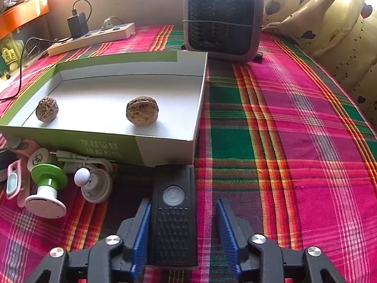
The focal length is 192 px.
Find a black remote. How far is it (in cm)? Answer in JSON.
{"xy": [173, 220], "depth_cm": 10.4}
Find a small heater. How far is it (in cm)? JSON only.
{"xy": [223, 28], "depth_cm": 22.0}
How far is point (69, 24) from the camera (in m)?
0.35
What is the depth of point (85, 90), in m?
0.23
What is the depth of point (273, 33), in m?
0.41
